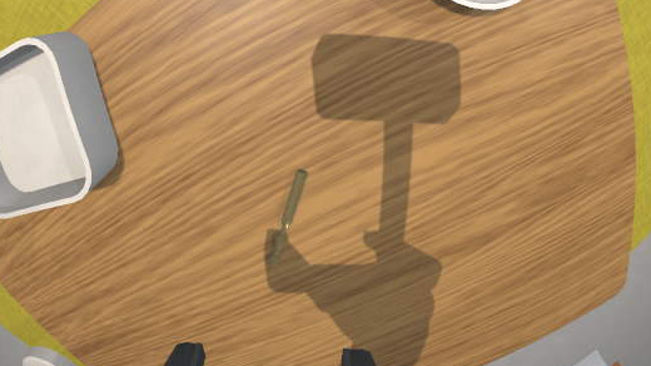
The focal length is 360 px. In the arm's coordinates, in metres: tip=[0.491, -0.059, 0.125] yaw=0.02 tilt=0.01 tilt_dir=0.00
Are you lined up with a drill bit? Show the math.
Drill bit: pixel (288, 213)
Spot straight below the gripper: (285, 191)
Offset right in the image ≈ 0.002 m
Offset up in the image ≈ -0.012 m
Image right, in the arm's axes = (cos(yaw), sin(yaw)) = (cos(0.02), sin(0.02)) = (1.000, 0.020)
Image up, in the arm's axes = (-sin(yaw), cos(yaw)) = (-0.020, 1.000)
Move = offset right · image right + offset up · image up = 0.002 · (1.000, 0.020) + (-0.012) · (-0.020, 1.000) = (0.002, -0.012) m
New position = tip + move = (0.491, -0.059) + (0.002, -0.012) = (0.493, -0.071) m
Length of the move = √(0.002² + (-0.012)²) = 0.012 m
Lined up (within 0.02 m)? 0.012 < 0.02, so yes
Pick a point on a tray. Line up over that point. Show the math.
Tray: pixel (33, 125)
Spot straight below the gripper: (285, 191)
Offset right in the image ≈ -0.178 m
Offset up in the image ≈ 0.055 m
Image right, in the arm's axes = (cos(yaw), sin(yaw)) = (cos(0.02), sin(0.02)) = (1.000, 0.020)
Image up, in the arm's axes = (-sin(yaw), cos(yaw)) = (-0.020, 1.000)
Move = offset right · image right + offset up · image up = -0.178 · (1.000, 0.020) + 0.055 · (-0.020, 1.000) = (-0.179, 0.051) m
New position = tip + move = (0.491, -0.059) + (-0.179, 0.051) = (0.312, -0.008) m
Length of the move = √((-0.179)² + 0.051²) = 0.186 m
Lined up already (within 0.02 m)? 0.186 ≥ 0.02, so no
